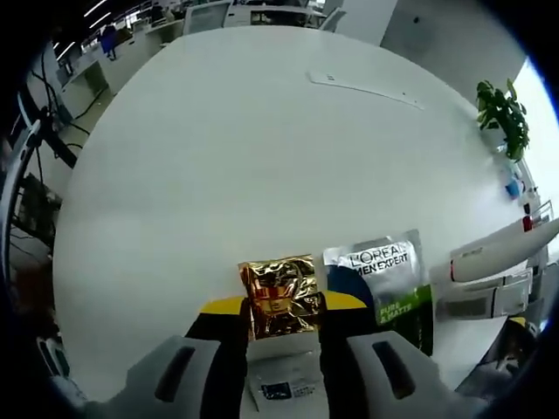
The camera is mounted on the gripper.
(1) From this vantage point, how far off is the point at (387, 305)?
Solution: I'd estimate 13.1cm.
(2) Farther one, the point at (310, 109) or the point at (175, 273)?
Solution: Farther: the point at (310, 109)
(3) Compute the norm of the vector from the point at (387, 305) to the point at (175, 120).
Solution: Looks like 32.5cm.
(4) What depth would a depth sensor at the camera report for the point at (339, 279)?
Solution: About 13.9cm from the camera.
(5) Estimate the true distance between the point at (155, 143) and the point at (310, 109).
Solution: About 21.0cm.
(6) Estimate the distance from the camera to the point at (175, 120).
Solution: Close to 19.9cm.
